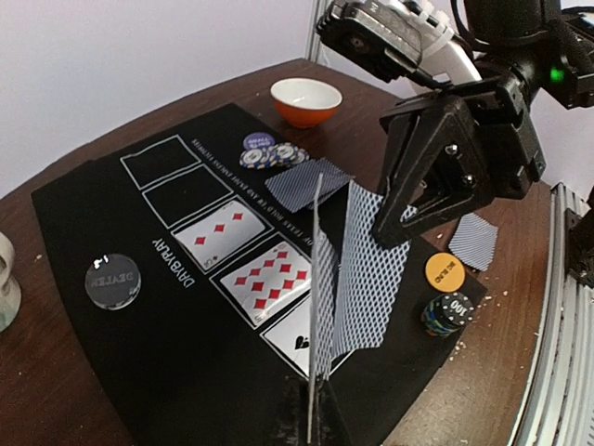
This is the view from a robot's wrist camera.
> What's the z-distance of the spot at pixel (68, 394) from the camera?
19.7 cm
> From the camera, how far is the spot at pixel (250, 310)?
27.8 cm
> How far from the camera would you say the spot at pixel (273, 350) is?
26.1 cm
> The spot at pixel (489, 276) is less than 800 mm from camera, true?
yep
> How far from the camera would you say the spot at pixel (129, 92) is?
44.4 cm
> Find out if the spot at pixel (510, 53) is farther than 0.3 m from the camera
nope
